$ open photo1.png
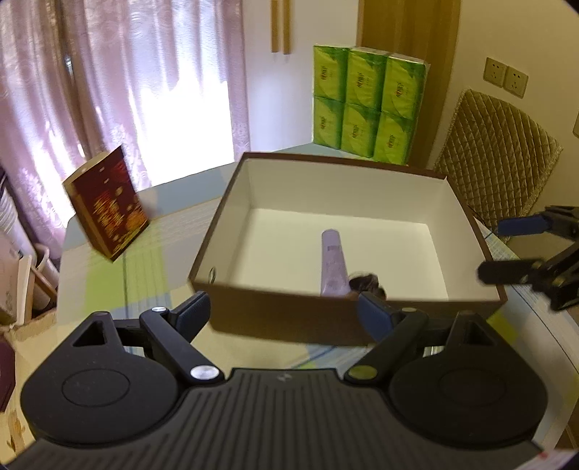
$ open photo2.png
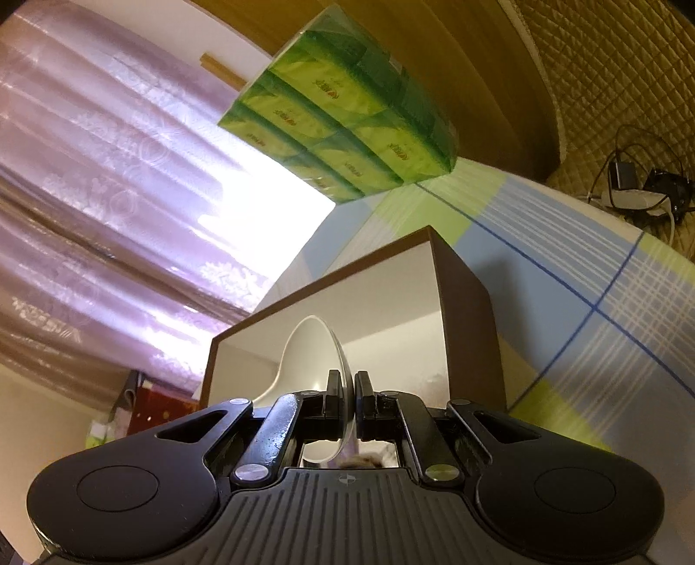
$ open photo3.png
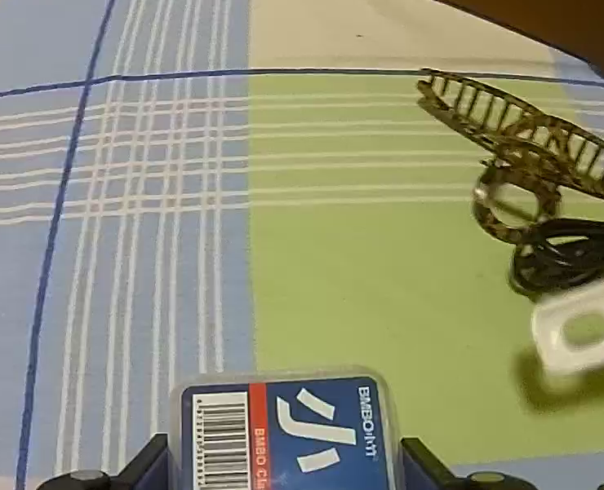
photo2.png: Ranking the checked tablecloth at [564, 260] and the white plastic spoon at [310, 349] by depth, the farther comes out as the checked tablecloth.
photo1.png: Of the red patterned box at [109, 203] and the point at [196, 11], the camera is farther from the point at [196, 11].
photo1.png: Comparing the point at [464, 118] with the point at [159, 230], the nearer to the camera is the point at [159, 230].
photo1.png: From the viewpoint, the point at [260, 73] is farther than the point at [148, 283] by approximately 70 cm.
